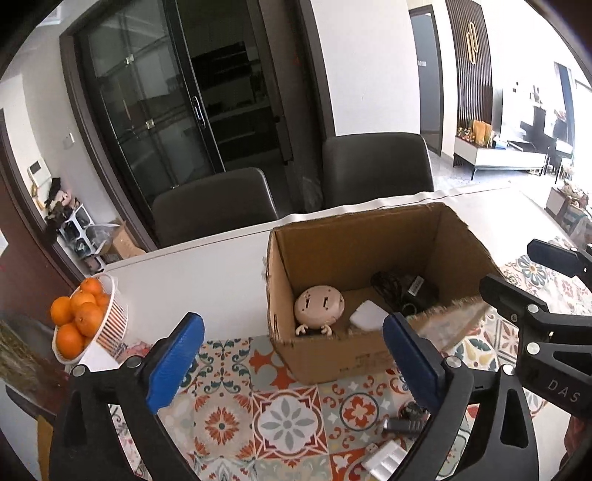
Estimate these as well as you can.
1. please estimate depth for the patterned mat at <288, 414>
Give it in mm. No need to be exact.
241 mm
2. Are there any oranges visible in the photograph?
Yes, there are.
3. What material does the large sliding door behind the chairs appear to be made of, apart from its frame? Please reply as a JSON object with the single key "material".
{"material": "glass"}
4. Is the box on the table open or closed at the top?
Open at the top
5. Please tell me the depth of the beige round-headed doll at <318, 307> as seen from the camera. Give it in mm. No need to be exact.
302 mm
